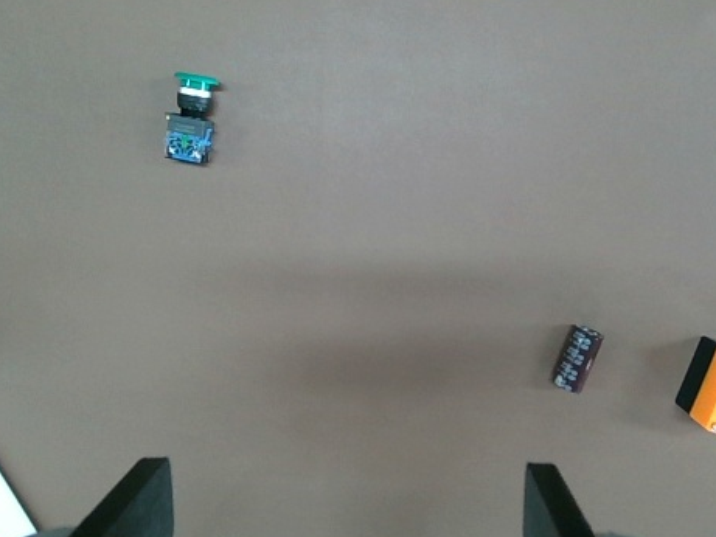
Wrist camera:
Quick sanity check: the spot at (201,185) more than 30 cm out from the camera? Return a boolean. true
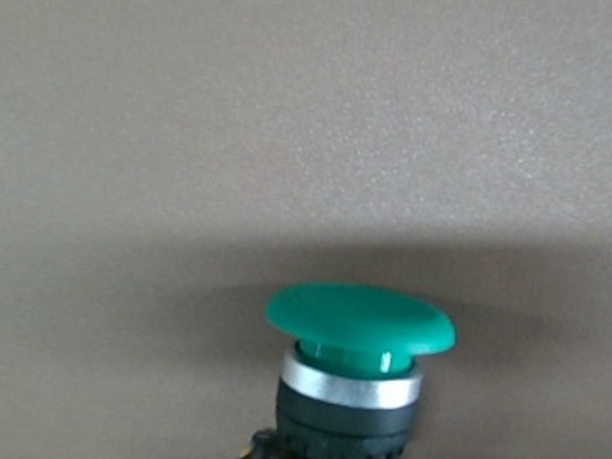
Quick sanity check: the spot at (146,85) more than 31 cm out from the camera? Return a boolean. false
